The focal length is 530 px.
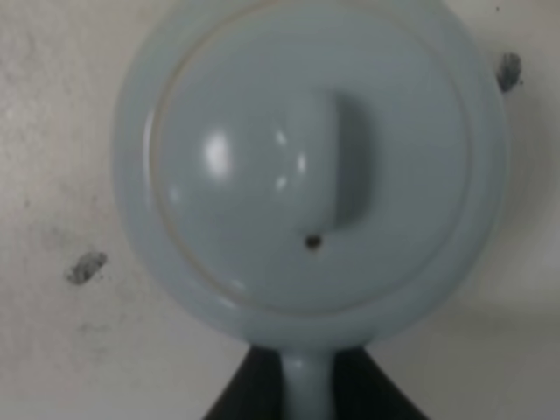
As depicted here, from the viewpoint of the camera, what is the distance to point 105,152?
0.491ft

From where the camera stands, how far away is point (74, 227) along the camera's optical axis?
15.3 centimetres

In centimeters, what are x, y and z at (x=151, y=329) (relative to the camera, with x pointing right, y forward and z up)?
(-3.8, 15.7, -3.5)

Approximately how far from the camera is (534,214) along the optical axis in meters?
0.146

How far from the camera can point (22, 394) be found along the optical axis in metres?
0.162

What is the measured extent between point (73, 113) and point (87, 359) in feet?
0.235

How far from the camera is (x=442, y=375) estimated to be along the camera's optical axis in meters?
0.154

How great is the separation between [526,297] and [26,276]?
0.467ft

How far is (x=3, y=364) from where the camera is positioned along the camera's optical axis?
161 millimetres

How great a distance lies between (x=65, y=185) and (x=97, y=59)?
3.6 centimetres

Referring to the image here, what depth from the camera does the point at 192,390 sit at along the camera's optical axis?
15.8cm

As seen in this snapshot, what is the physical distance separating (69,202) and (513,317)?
0.129 metres

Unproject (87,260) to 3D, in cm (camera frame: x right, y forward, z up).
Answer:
(-5.6, 15.5, -1.4)

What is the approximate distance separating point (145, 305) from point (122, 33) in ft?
0.250

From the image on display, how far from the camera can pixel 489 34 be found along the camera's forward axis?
5.52 inches

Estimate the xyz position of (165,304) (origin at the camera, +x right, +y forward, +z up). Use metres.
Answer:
(-0.034, 0.155, -0.027)

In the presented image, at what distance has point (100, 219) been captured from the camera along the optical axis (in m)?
0.153
